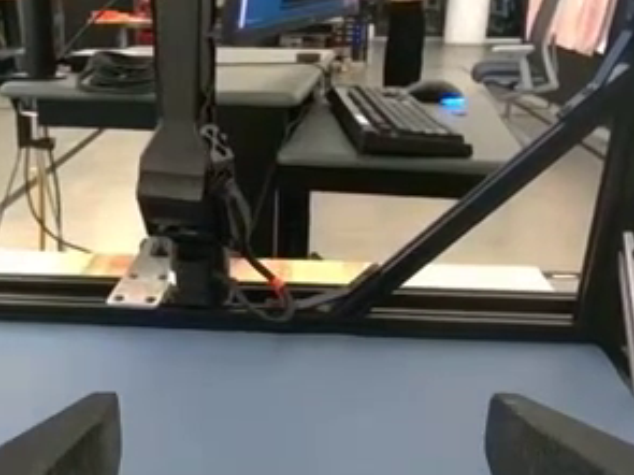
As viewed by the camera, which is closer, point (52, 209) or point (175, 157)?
point (175, 157)

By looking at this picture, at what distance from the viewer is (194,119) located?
0.58 metres

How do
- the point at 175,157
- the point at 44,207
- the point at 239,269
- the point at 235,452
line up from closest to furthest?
the point at 235,452 < the point at 175,157 < the point at 239,269 < the point at 44,207

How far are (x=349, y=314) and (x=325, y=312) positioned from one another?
0.070 ft

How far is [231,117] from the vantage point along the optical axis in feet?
3.29

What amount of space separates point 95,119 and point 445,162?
0.51 meters

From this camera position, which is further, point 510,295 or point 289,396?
point 510,295

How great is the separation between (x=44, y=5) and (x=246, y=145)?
0.39m

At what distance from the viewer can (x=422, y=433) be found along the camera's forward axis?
19.65 inches

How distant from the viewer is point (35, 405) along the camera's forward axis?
1.647ft

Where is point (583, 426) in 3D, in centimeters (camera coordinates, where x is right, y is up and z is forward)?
(3.5, -2.5, 9.4)

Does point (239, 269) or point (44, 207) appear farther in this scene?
point (44, 207)

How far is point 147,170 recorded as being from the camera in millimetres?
586

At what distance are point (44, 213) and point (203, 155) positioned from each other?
0.76 m

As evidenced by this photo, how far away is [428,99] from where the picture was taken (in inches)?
55.23

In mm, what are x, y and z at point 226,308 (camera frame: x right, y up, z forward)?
(-85, -66, 636)

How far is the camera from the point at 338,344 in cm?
61.3

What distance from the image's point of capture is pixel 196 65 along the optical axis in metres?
0.56

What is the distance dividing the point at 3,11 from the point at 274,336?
5623 millimetres

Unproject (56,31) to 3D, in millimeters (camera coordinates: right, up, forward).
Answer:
(-410, 323, 1086)

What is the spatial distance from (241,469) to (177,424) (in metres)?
0.07

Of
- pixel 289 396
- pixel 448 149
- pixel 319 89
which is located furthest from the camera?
pixel 319 89

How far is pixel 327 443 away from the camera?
1.578 feet
